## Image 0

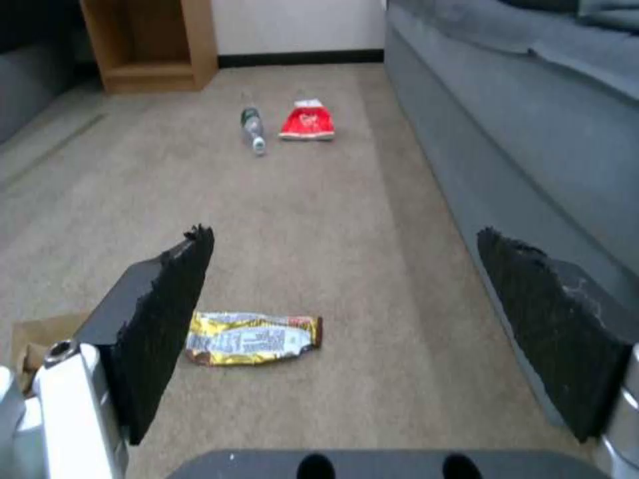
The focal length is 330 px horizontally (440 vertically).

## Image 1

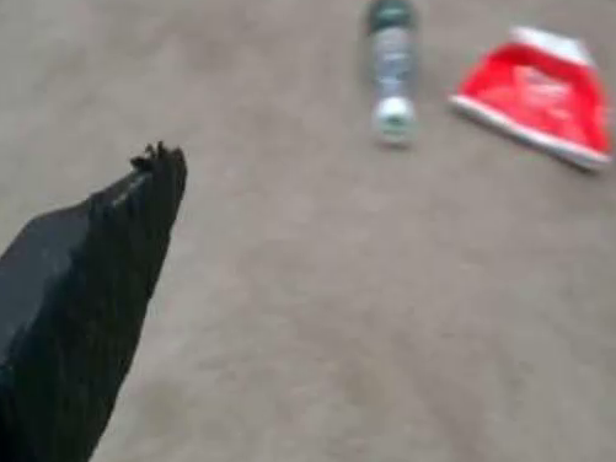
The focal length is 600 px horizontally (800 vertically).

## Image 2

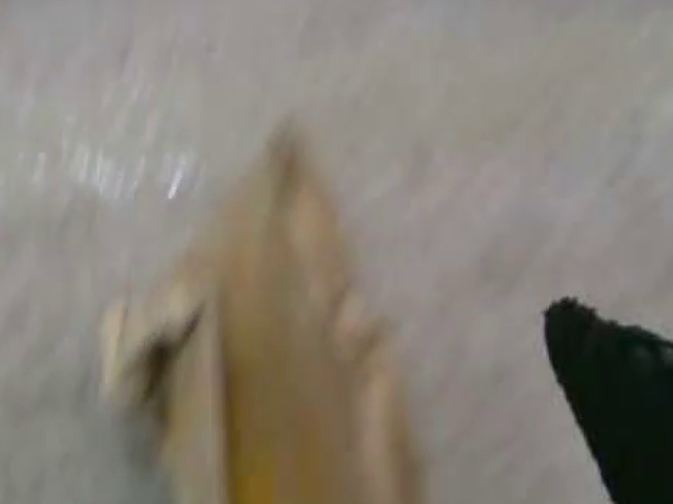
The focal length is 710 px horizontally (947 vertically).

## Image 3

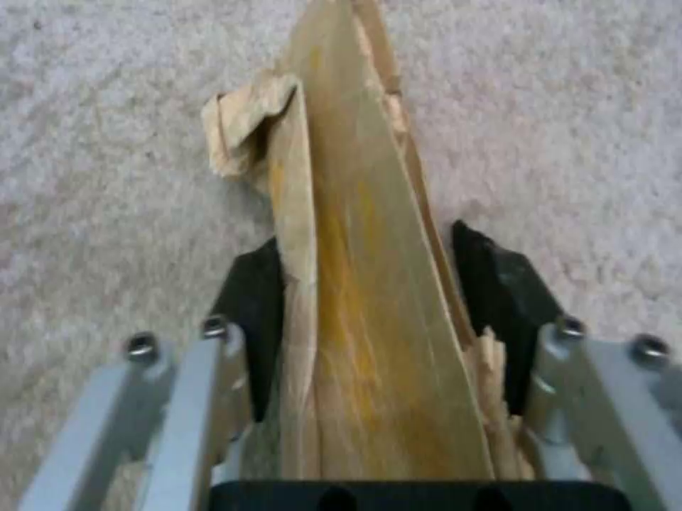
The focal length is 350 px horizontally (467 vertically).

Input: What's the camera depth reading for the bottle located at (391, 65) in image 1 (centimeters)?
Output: 58.7 centimeters
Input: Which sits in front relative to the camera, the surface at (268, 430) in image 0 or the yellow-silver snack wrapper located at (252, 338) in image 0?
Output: the surface at (268, 430) in image 0
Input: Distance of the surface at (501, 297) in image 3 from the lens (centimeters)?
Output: 9.9 centimeters
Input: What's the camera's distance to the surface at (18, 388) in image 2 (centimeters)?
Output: 17.8 centimeters
